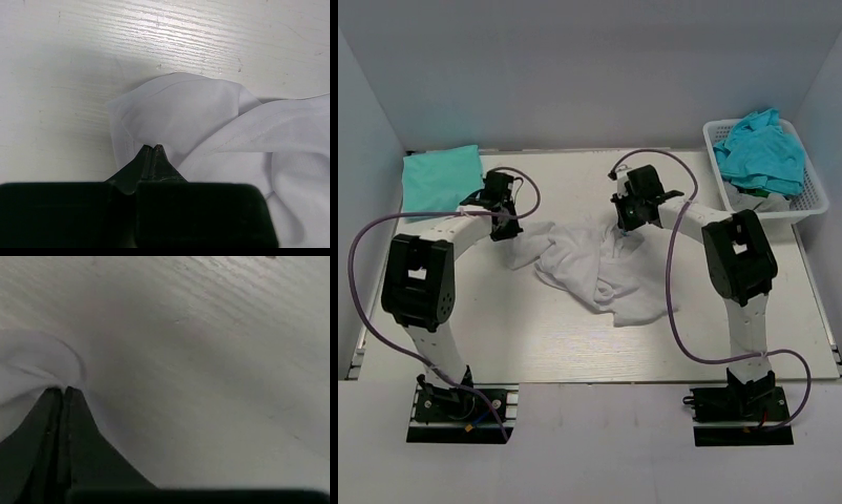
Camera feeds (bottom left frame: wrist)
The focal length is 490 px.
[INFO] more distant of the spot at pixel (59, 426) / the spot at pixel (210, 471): the spot at pixel (210, 471)
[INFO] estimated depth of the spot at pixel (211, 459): 163 millimeters
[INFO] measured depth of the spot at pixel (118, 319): 150 millimeters
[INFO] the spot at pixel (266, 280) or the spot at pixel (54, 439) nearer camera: the spot at pixel (54, 439)
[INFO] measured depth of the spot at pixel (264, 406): 160 millimeters
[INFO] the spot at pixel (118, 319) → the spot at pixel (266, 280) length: 46 millimeters
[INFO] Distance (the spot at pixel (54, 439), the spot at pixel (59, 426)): 9 millimeters
